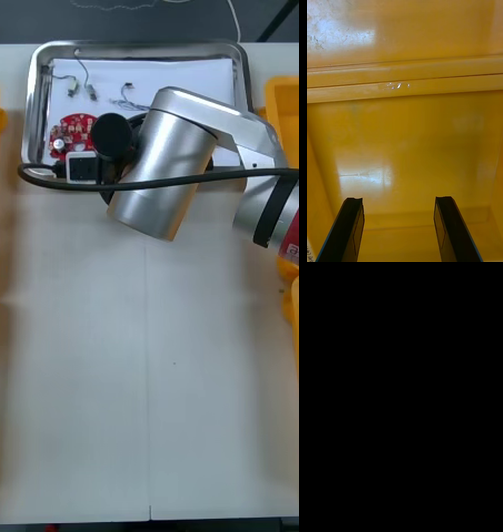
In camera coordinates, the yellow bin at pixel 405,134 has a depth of 24.7 cm.
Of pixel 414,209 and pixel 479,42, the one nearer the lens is pixel 479,42.
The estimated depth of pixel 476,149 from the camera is 25.7 cm.
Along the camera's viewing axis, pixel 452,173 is 27.2 cm out.
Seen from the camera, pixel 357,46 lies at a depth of 20.4 cm.
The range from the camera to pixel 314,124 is 24.1 cm.
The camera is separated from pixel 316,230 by 25.2 cm.
